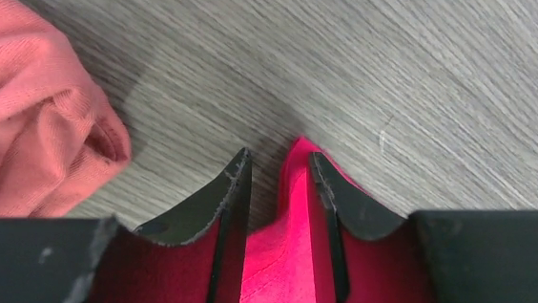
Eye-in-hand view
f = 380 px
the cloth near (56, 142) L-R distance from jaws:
left by 6.8 centimetres
